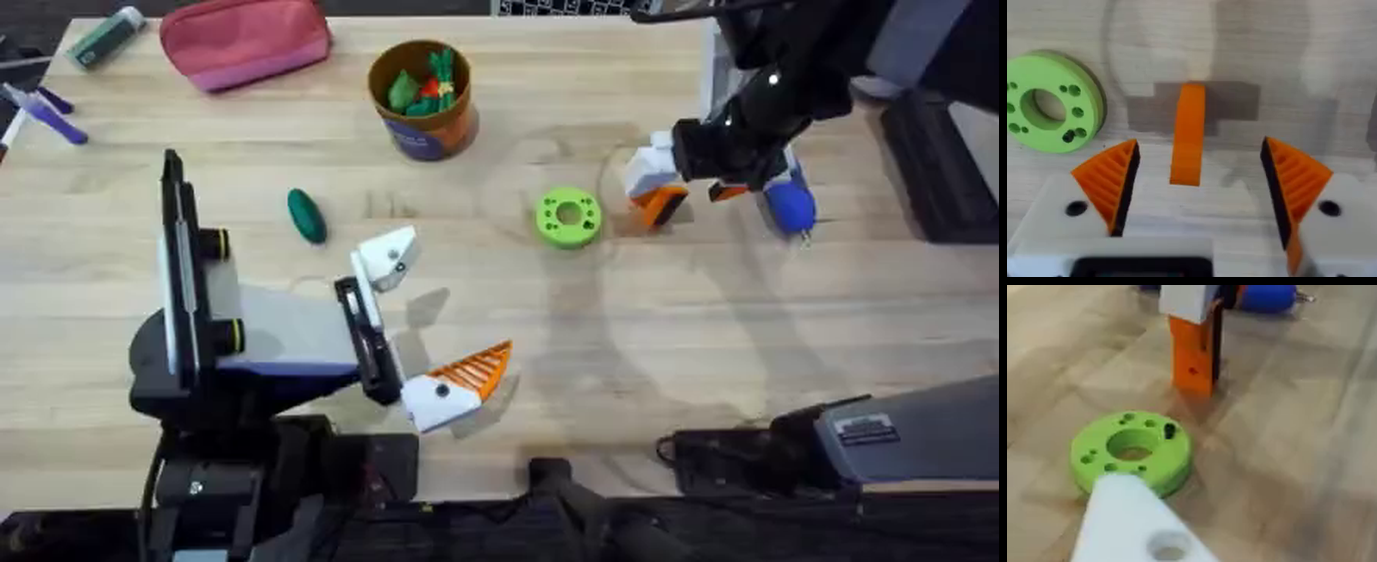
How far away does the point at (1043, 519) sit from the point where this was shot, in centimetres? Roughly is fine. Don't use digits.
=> thirty-eight centimetres
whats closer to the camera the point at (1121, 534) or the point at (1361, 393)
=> the point at (1121, 534)
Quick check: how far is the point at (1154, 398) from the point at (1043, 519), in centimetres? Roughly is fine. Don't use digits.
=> sixteen centimetres
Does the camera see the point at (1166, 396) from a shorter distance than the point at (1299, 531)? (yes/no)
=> no
